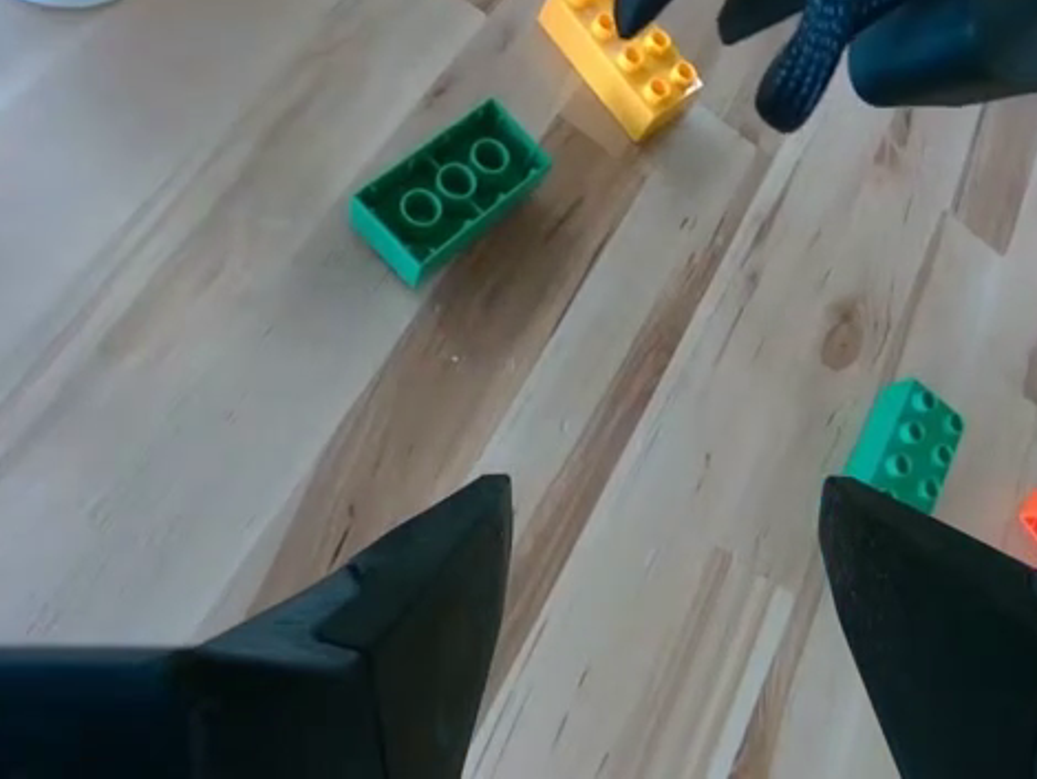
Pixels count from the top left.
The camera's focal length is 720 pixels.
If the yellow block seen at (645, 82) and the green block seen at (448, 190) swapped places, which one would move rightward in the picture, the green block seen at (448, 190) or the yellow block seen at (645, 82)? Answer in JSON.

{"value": "the green block"}

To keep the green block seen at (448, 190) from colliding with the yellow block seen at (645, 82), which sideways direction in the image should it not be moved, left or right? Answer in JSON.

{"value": "right"}

